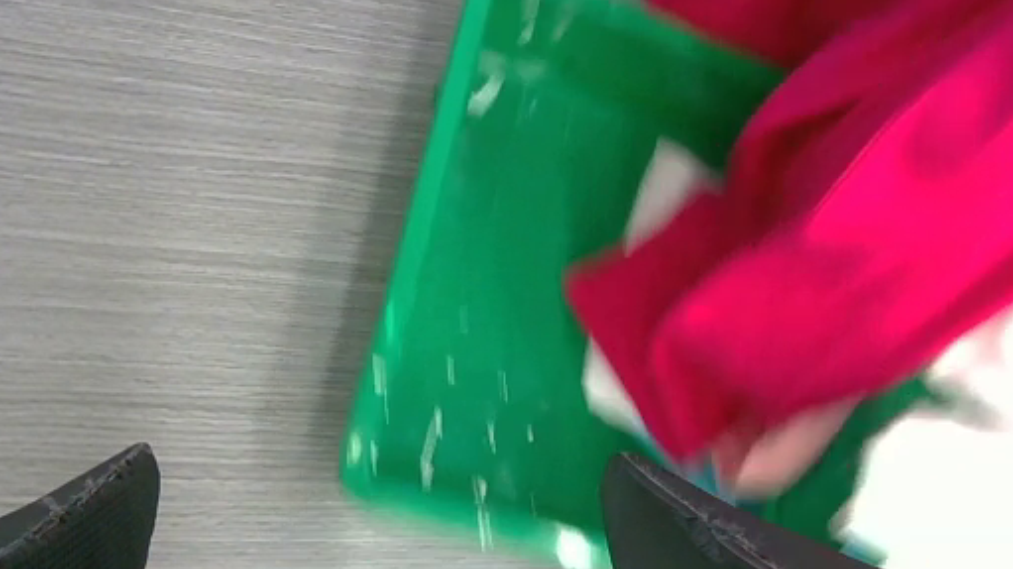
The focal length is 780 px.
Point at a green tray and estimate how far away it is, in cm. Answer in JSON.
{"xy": [474, 433], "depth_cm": 36.6}
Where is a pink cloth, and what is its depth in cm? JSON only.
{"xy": [867, 234], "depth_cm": 27.2}
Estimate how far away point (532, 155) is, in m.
0.394
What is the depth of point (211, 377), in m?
0.343
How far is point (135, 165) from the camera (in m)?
0.346
